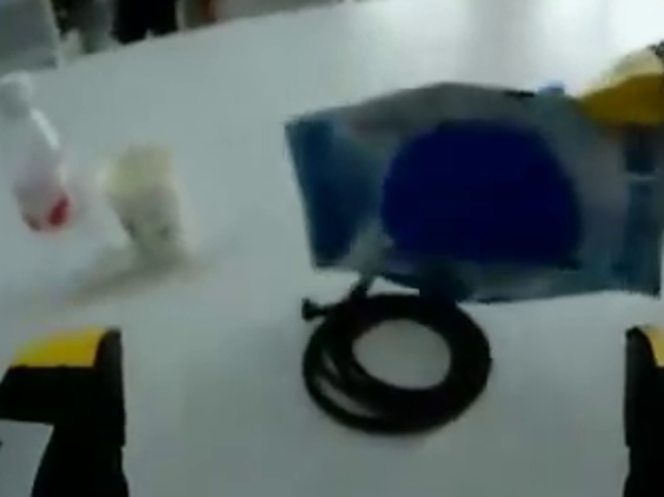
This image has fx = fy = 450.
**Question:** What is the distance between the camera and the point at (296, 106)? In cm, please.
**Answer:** 56.9

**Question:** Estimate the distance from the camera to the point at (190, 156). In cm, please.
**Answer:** 48.4

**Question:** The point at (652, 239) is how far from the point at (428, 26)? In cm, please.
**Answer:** 81.6

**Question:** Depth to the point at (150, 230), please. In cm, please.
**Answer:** 32.3

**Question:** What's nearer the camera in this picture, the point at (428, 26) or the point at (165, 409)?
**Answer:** point at (165, 409)

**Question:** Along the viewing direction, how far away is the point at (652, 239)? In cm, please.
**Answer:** 18.1

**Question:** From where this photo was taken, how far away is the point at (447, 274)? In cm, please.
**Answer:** 25.6

